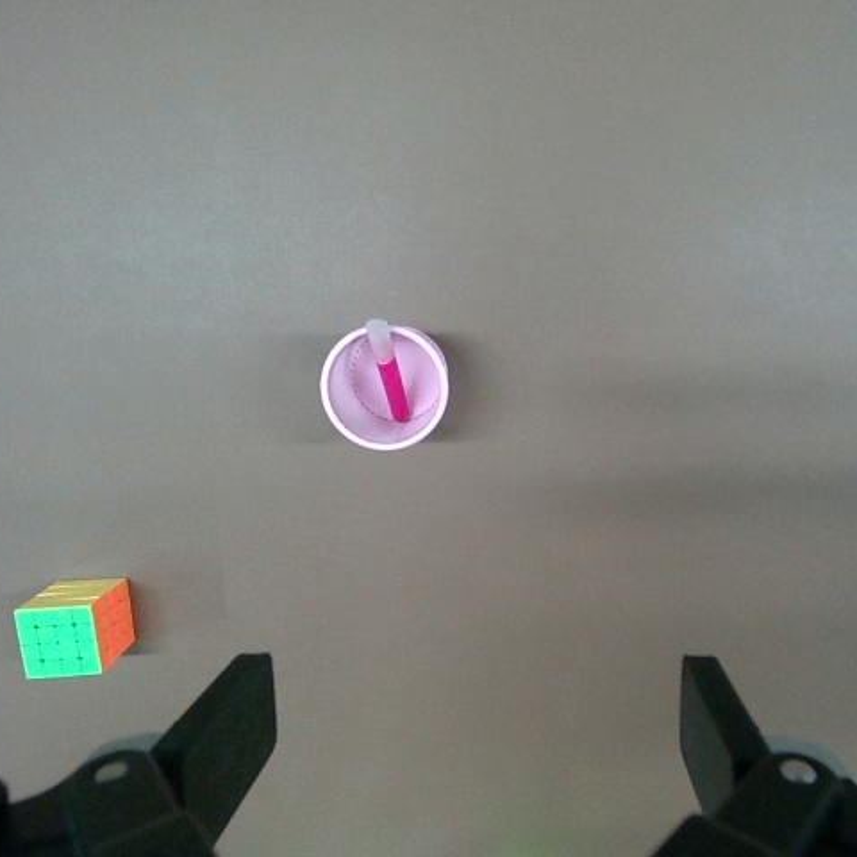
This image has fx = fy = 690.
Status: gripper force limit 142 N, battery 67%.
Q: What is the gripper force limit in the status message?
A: The gripper force limit is 142 N.
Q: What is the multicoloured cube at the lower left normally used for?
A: It is a puzzle that people twist and turn to match the colours on each side.
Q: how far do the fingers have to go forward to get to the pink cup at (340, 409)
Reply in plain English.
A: Projected onto the approach axis, the distance from the fingertips to the pink cup at (340, 409) comes to 35.2 cm.
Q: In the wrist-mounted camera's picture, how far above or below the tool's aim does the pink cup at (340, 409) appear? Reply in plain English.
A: Measured in the wrist cam image, the pink cup at (340, 409)'s vertical distance from the end effector's aim line is 5.1 cm up.
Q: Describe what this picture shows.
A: Seen from above, a pink cup with a pink and whitish stick-like object in it and a puzzle cube with green, orange and yellow sides sit on a plain grey surface, with two black gripper fingers at the bottom.
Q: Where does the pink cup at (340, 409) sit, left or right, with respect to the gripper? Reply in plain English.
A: For alignment with the pink cup at (340, 409), the direction of travel is left.
